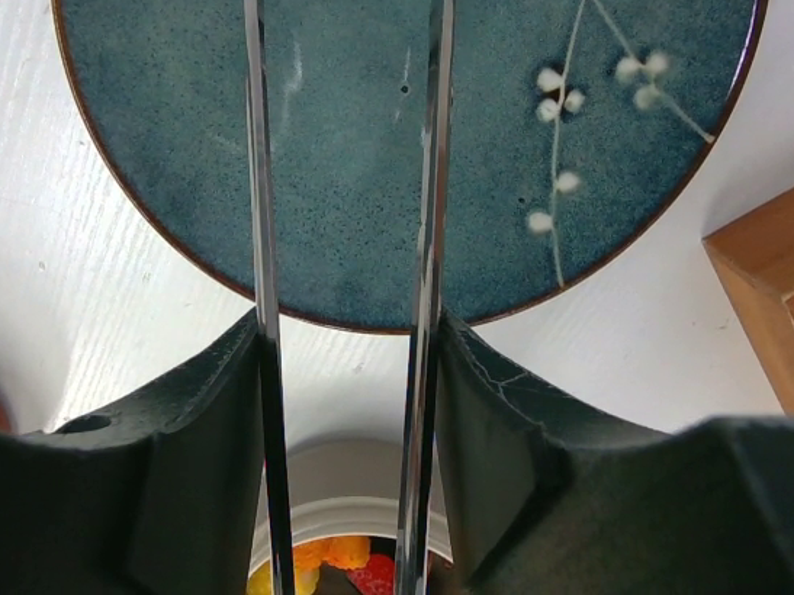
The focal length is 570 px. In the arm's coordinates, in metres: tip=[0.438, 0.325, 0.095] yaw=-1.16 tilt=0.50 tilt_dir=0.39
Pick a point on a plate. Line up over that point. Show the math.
Plate: pixel (610, 13)
Going straight down, the gripper lands at: (348, 226)
Offset right in the image ≈ 0.085 m
Offset up in the image ≈ 0.073 m
Image right, in the arm's axes = (cos(yaw), sin(yaw)) = (cos(-1.16), sin(-1.16)) = (0.399, -0.917)
Image up, in the arm's axes = (-sin(yaw), cos(yaw)) = (0.917, 0.399)
Move = offset right · image right + offset up · image up = 0.085 · (0.399, -0.917) + 0.073 · (0.917, 0.399) = (0.101, -0.049) m
New position = tip + move = (0.438, 0.325) + (0.101, -0.049) = (0.539, 0.276) m
Length of the move = √(0.101² + (-0.049)²) = 0.112 m
Lined up already (within 0.02 m)? 0.112 ≥ 0.02, so no
